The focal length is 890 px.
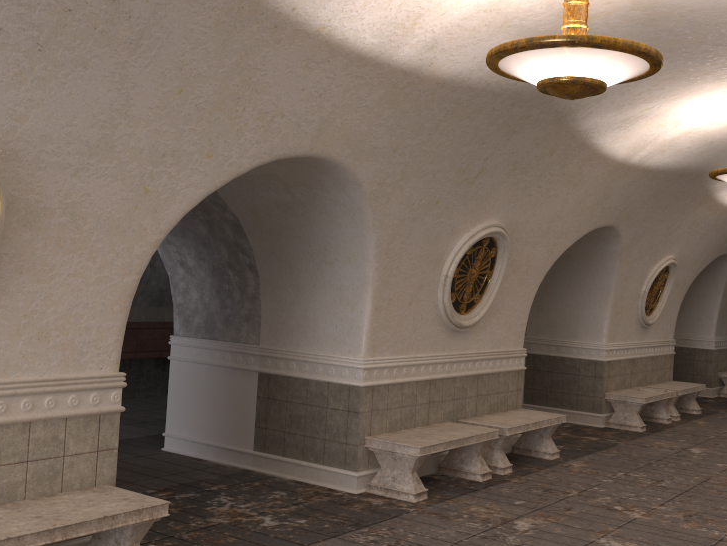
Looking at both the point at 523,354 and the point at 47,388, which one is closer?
the point at 47,388

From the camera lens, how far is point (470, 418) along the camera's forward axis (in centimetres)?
968

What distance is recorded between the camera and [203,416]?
30.6ft

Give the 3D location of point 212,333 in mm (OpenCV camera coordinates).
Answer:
(-1564, 627, 9310)

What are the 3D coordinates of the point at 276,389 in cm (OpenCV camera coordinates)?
(-85, 114, 874)

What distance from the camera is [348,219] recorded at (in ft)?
25.6

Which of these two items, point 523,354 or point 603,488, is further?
point 523,354

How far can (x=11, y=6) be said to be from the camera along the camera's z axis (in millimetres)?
4374

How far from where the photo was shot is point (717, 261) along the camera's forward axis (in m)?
17.0

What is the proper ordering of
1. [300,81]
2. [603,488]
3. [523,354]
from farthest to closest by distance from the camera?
[523,354]
[603,488]
[300,81]

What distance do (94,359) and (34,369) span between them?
0.42 meters

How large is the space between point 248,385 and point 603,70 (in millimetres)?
5321

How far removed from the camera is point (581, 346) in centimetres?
1315

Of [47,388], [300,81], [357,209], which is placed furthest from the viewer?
[357,209]

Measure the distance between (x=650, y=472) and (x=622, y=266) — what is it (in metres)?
3.76

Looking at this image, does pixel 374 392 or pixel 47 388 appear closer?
pixel 47 388

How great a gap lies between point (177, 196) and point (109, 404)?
1.43 metres

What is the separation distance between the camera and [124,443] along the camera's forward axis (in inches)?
390

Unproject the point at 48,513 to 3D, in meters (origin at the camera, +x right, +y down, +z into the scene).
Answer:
(-1.79, 1.37, 5.16)

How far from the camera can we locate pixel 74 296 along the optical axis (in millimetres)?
5590

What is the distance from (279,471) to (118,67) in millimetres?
4809

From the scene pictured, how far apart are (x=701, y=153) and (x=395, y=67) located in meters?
5.99

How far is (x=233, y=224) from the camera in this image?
8693mm
